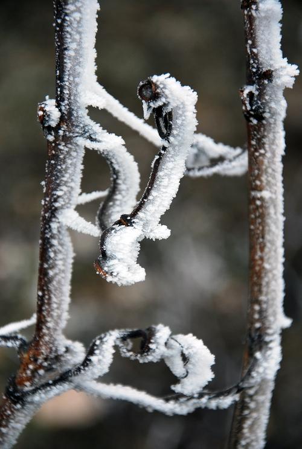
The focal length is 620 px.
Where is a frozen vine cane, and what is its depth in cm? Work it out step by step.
Pixel: (160, 180)
Endpoints: (118, 283), (182, 85)
Size in pixels = √((182 - 118)² + (283 - 85)²) = 208 px
Real size ≈ 4.8 cm
Distance = focal length × real size / size in pixels = 620 × 4.8 / 208 = 14.3 cm
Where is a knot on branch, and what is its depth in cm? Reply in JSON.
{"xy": [252, 105], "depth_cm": 15.3}
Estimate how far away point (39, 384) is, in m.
0.16
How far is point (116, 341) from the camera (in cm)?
15.8
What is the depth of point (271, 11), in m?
0.15
